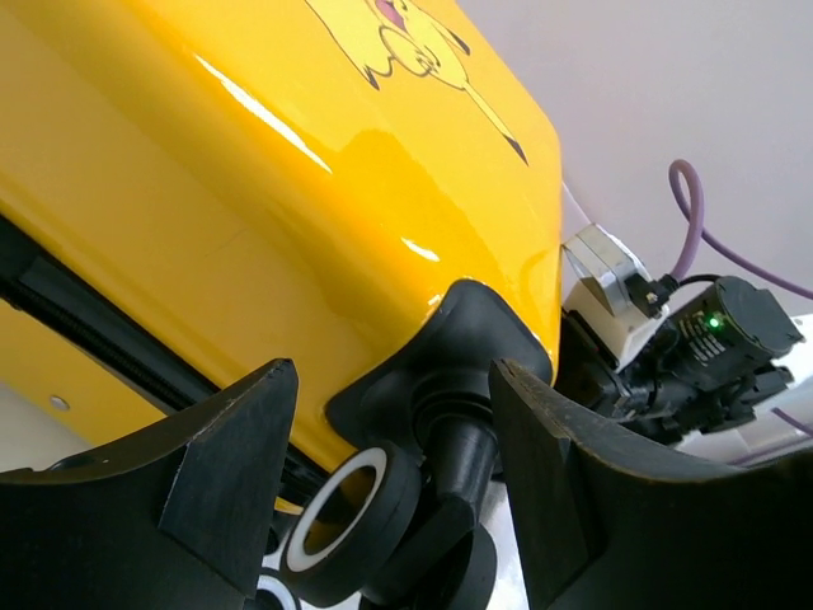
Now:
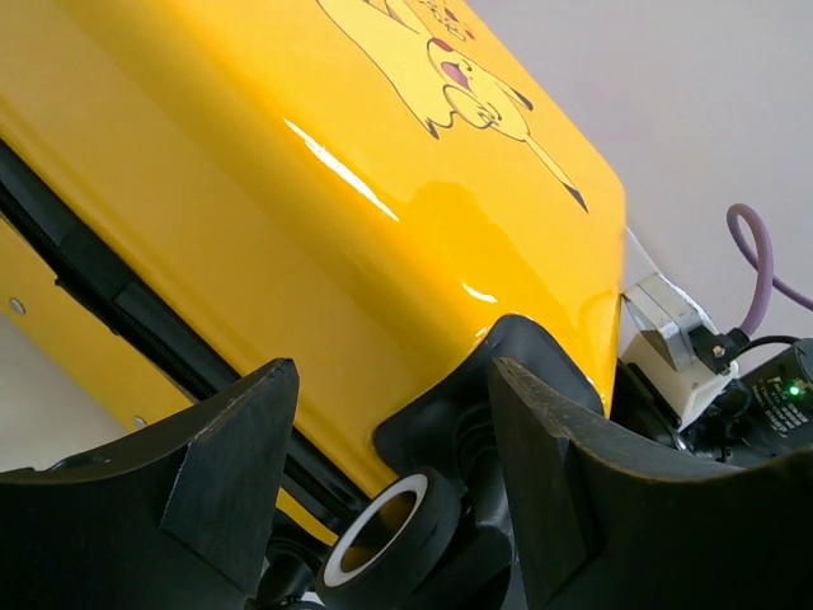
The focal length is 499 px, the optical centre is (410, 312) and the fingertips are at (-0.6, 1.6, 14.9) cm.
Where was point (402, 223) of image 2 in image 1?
[335, 174]
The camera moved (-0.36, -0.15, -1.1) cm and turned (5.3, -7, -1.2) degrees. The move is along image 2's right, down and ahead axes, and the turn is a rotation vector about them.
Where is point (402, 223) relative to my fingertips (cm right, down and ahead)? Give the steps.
Same point in image 1: (335, 174)
Lens distortion: small
Without the rotation = (335, 174) rotated by (-5.3, 7, 1.2) degrees = (400, 223)
Parallax in x = 400 - 402 = -2 px, too small to triangulate
Depth by eye ≈ 15.9 cm
Right of the camera = (x - centre x) · depth / focal length = (402 - 410) · 15.9 / 499 = -0.3 cm
Down from the camera = (y - centre y) · depth / focal length = (223 - 312) · 15.9 / 499 = -2.8 cm
From the fingertips = (right, down, depth) - fingertips = (-0.3, -2.8, 15.9) - (-0.6, 1.6, 14.9) = (0.3, -4.4, 1.0) cm
Between the fingers? no
